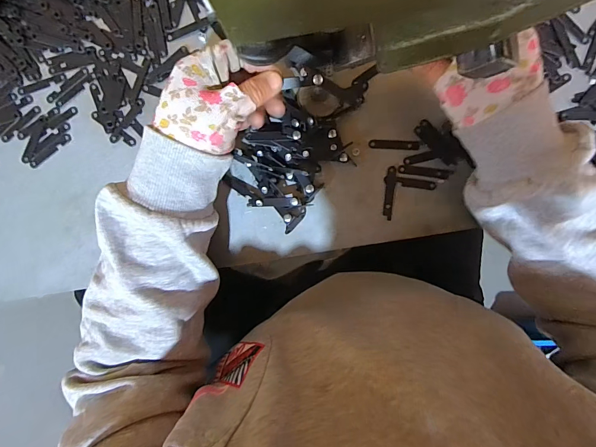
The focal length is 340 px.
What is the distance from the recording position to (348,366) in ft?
0.853

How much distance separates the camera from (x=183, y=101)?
0.811ft

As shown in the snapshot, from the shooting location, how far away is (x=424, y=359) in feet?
0.834

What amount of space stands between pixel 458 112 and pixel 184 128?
0.201 m

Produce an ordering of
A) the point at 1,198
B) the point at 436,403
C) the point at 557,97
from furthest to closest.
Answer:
the point at 1,198 > the point at 557,97 > the point at 436,403

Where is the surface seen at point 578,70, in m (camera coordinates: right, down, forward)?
(0.273, -0.149, 0.324)

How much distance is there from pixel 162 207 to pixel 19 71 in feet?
0.789

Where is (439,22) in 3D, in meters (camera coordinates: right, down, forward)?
(0.061, -0.087, 0.146)

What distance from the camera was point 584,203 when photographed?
0.736 feet

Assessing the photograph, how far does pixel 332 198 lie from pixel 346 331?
13.1 cm

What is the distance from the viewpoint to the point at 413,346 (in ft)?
0.879

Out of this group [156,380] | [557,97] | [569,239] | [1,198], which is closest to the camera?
[569,239]

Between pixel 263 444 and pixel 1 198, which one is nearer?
pixel 263 444

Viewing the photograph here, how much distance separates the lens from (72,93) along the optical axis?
35.3cm

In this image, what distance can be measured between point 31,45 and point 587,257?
0.533 m

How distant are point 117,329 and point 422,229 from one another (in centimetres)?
29.2

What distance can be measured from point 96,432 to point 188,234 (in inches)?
6.16

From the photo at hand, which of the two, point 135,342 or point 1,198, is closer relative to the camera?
point 135,342

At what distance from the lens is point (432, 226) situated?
0.346 metres

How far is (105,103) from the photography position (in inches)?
13.74

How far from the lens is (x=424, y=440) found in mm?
206

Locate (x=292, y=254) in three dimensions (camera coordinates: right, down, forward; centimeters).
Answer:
(-0.5, 3.2, 36.3)

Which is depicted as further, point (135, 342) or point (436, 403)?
point (135, 342)
